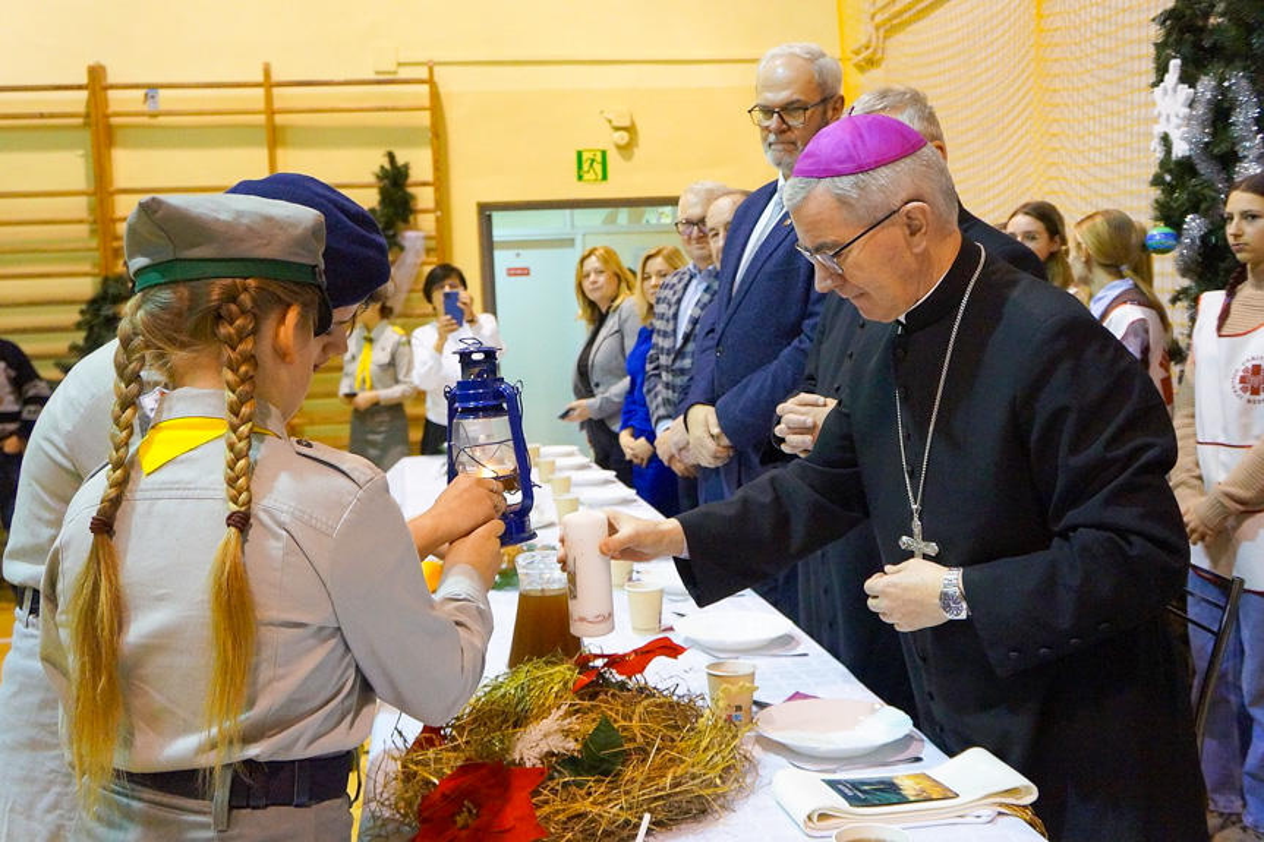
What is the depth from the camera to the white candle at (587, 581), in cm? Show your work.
Opposite edges: (583, 509), (592, 638)
Physical size across the view: about 19.5 cm
Size in pixels = sqrt((592 - 583)^2 + (638 - 509)^2) = 129 px
Focal length: about 1080 px
Distance from the camera = focal length * physical size / size in pixels = 1080 * 19.5 / 129 = 163.3 cm
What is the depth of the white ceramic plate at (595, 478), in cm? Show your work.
Opposite edges: (570, 481), (614, 473)
Physical size across the view: about 17.8 cm
Size in pixels = sqrt((614 - 570)^2 + (481 - 473)^2) = 45 px
Distance from the camera = focal length * physical size / size in pixels = 1080 * 17.8 / 45 = 427.2 cm
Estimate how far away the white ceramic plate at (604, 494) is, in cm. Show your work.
Opposite edges: (579, 500), (634, 491)
Physical size across the view: about 19.4 cm
Size in pixels = sqrt((634 - 579)^2 + (500 - 491)^2) = 56 px
Distance from the camera = focal length * physical size / size in pixels = 1080 * 19.4 / 56 = 374.1 cm
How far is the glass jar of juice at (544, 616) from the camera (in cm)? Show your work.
Opposite edges: (544, 550), (544, 658)
Physical size across the view: about 16.9 cm
Size in pixels = 658 - 550 = 108 px
Distance from the camera = focal length * physical size / size in pixels = 1080 * 16.9 / 108 = 169.0 cm
